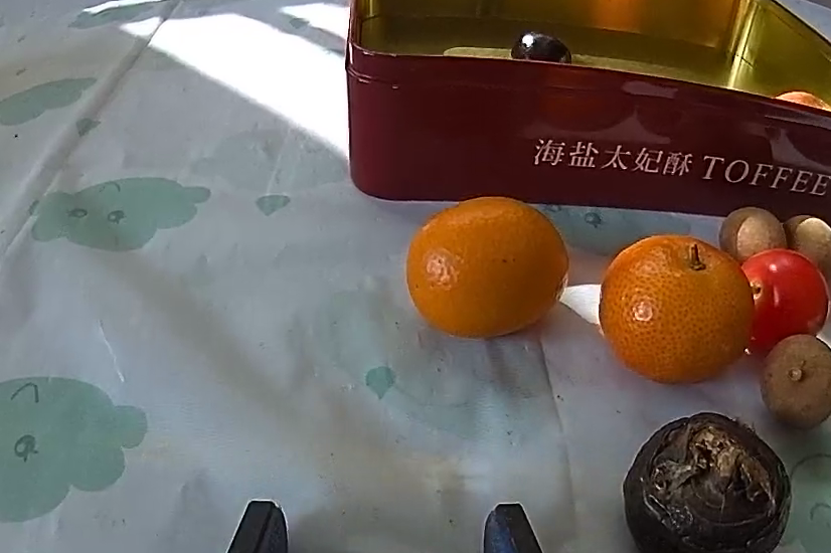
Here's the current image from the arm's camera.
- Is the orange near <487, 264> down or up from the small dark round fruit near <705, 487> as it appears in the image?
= up
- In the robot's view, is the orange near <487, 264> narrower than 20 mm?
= no
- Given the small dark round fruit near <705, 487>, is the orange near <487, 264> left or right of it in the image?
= left
